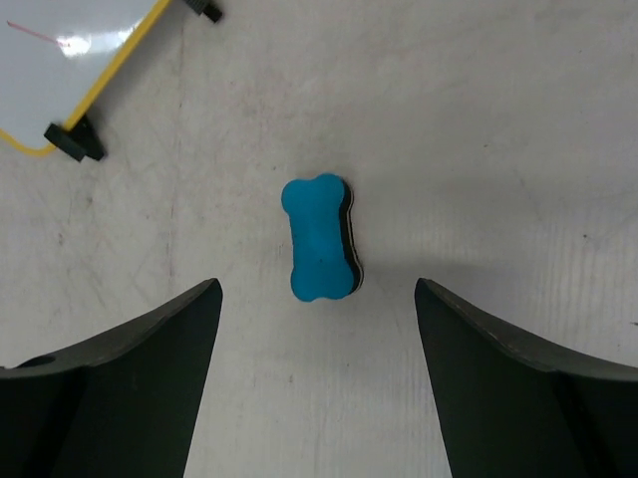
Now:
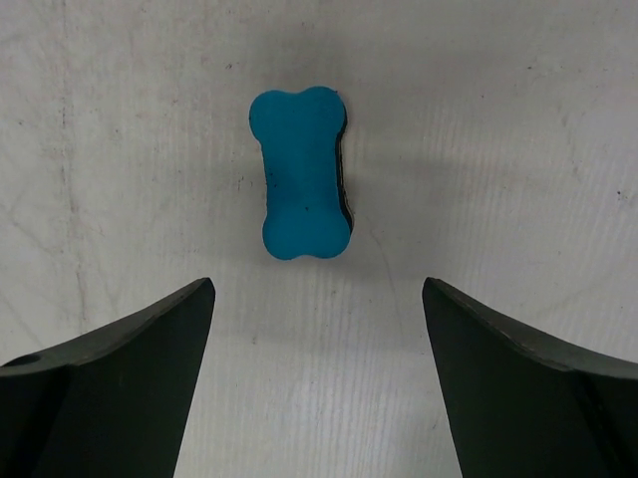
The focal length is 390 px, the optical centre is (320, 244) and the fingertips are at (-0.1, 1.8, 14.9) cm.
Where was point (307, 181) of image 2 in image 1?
[320, 239]
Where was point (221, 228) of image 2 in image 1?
[267, 283]
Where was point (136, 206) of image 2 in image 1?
[211, 269]
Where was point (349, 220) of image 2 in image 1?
[355, 269]
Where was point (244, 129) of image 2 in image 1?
[283, 209]
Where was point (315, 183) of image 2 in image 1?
[325, 241]
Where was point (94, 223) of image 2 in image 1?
[183, 283]
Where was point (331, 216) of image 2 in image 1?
[338, 265]
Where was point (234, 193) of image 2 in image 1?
[277, 256]
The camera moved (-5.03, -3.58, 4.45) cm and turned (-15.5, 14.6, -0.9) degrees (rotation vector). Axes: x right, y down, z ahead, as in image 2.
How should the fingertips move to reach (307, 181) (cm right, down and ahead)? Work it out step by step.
In image 1: (320, 239)
Lens distortion: small
Corrected for the turn = (320, 239) rotated by (15.5, -14.6, 0.9) degrees = (217, 127)
Parallax in x = 217 - 307 = -90 px
Pixels from centre = 217 - 320 = -103 px
Depth = (focal length * move right - pixels from centre * move ahead) / parallax = (390 * (-5.03) - (-103) * 4.45) / (-90) = (-1961.7 - (-458.35)) / (-90) = -1503.35 / (-90) = 16.7 cm
Right of the camera = (x - centre x) * depth / focal length = (307 - 320) * 16.7 / 390 = -0.6 cm
Down from the camera = (y - centre y) * depth / focal length = (181 - 244) * 16.7 / 390 = -2.7 cm
Offset = (right, down, depth) - fingertips = (-0.6, -2.7, 16.7) - (-0.1, 1.8, 14.9) = (-0.5, -4.5, 1.8) cm
Would closing now pinch that exact spot? no
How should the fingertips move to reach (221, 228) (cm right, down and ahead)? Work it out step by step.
In image 1: (267, 283)
Lens distortion: small
Corrected for the turn = (267, 283) rotated by (15.5, -14.6, 0.9) degrees = (158, 173)
Parallax in x = 158 - 221 = -63 px
Pixels from centre = 158 - 320 = -162 px
Depth = (focal length * move right - pixels from centre * move ahead) / parallax = (390 * (-5.03) - (-162) * 4.45) / (-63) = (-1961.7 - (-720.9)) / (-63) = -1240.8 / (-63) = 19.7 cm
Right of the camera = (x - centre x) * depth / focal length = (221 - 320) * 19.7 / 390 = -5.0 cm
Down from the camera = (y - centre y) * depth / focal length = (228 - 244) * 19.7 / 390 = -0.8 cm
Offset = (right, down, depth) - fingertips = (-5.0, -0.8, 19.7) - (-0.1, 1.8, 14.9) = (-4.9, -2.6, 4.8) cm
Would closing now pinch that exact spot? no
